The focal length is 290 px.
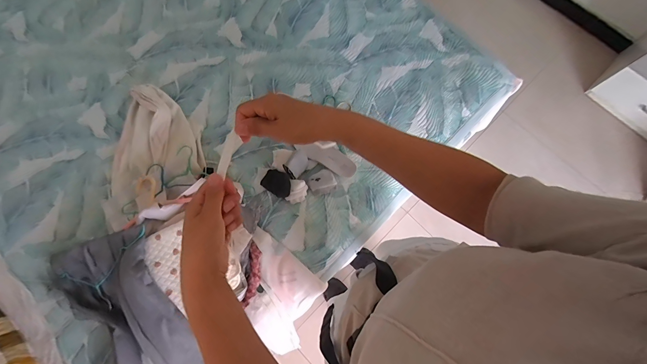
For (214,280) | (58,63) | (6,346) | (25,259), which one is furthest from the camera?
(58,63)

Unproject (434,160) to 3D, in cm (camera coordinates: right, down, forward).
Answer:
(13.2, -2.6, 34.8)

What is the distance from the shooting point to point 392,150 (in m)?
0.357

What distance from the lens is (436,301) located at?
9.88 inches

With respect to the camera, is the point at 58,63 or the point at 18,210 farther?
the point at 58,63

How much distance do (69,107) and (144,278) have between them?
760mm

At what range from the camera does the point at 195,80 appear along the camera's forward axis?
1103 mm

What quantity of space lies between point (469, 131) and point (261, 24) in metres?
0.938

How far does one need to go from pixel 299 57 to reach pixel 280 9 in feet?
0.845

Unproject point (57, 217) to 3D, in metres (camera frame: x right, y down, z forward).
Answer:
(-0.865, 0.117, 0.944)

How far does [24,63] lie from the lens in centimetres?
109.4

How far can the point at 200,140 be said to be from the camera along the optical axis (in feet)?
3.348

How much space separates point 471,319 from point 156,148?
104.6cm

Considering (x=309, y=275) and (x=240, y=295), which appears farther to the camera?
(x=309, y=275)

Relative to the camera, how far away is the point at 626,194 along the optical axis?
1.409m

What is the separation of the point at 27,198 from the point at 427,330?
1.299 m

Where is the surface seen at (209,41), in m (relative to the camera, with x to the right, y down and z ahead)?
(-0.454, -0.556, 1.154)

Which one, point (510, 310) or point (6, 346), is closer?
point (510, 310)

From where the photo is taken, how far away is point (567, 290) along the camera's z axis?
0.656 ft

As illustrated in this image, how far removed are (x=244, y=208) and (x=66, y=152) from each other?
68.0 cm

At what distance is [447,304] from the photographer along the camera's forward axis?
9.59 inches

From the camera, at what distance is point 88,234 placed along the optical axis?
3.121 feet

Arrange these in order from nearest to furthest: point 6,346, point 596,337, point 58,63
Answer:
point 596,337 → point 6,346 → point 58,63
